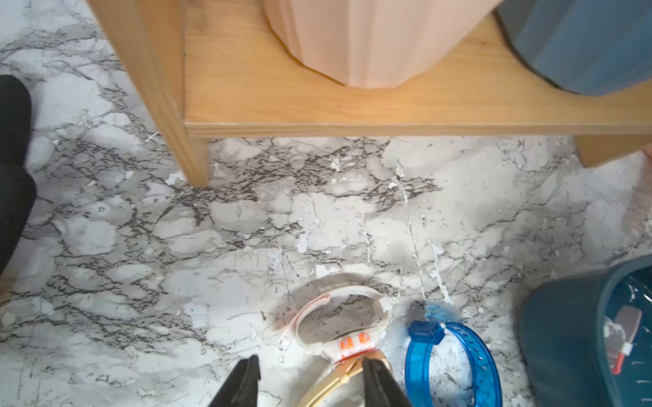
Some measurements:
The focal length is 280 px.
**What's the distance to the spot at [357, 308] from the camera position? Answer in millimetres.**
about 200 millimetres

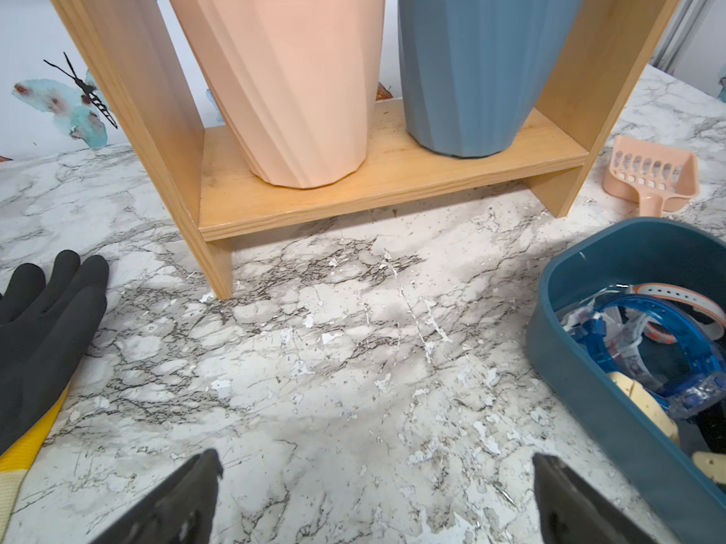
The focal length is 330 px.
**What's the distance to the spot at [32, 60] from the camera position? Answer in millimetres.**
about 412 millimetres

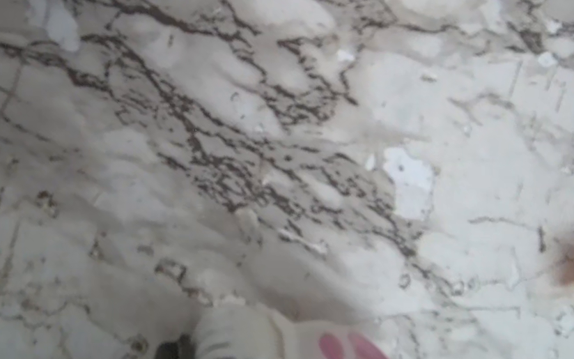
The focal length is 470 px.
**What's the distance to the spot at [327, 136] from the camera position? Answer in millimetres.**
about 112 millimetres

